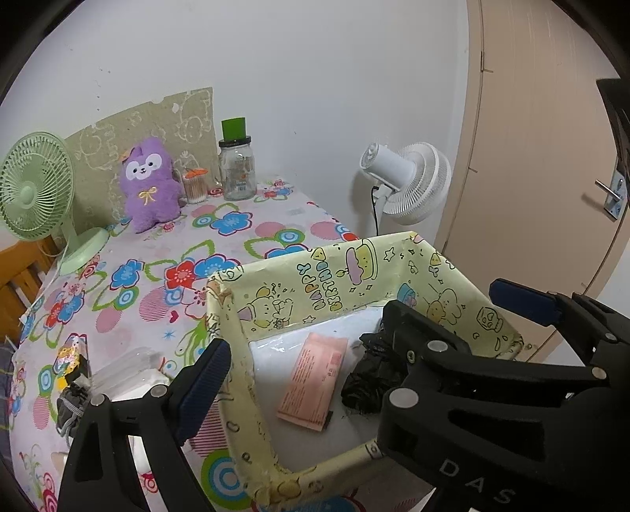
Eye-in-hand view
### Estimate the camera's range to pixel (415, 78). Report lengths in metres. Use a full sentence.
From the viewpoint of this photo, pixel (415, 78) is 0.640 metres away.

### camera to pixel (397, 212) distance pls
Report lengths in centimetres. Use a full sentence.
Measured from the camera, pixel (397, 212) is 71.0 centimetres away.

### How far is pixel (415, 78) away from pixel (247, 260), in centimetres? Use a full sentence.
Pixel (415, 78) and pixel (247, 260) sit about 91.8 centimetres from each other.

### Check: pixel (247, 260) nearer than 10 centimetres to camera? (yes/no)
No

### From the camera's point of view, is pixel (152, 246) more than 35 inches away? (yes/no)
No

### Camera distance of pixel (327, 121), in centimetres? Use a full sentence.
Seen from the camera, pixel (327, 121) lies at a depth of 63.8 centimetres.

